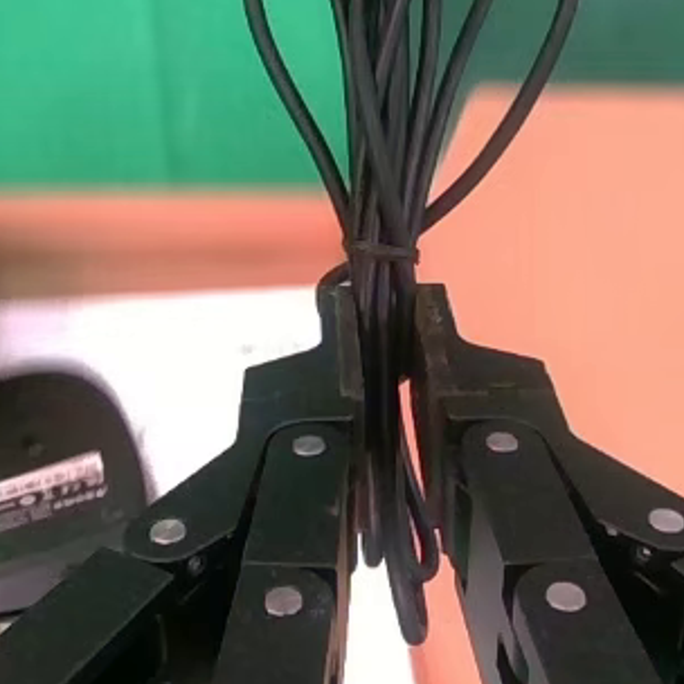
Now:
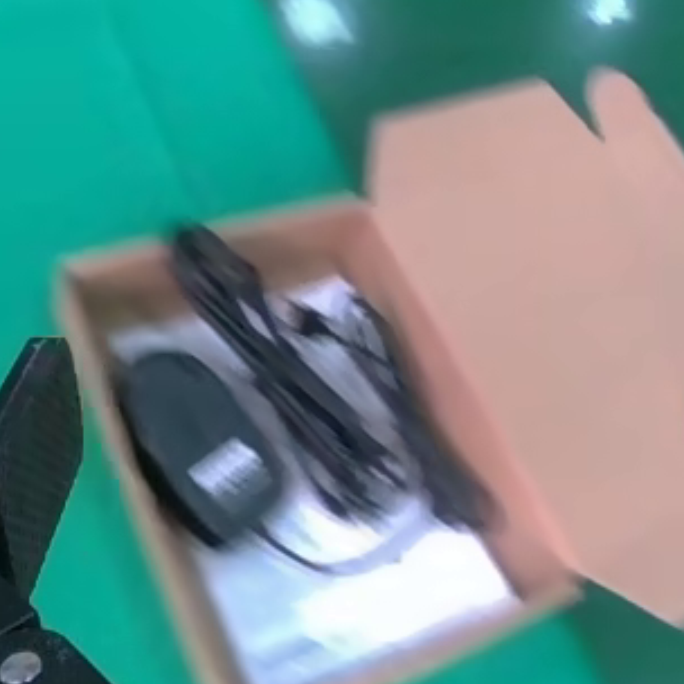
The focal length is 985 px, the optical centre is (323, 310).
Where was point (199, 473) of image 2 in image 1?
hidden
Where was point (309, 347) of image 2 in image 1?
hidden
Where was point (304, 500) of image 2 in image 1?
out of view
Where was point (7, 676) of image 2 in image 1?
on the gripper
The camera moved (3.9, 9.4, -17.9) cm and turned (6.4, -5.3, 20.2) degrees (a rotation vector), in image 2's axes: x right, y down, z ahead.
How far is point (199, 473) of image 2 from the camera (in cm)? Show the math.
In image 1: hidden, so can't triangulate
Depth ≈ 45.4 cm
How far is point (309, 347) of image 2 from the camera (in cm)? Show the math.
In image 1: hidden, so can't triangulate
Depth ≈ 53.0 cm
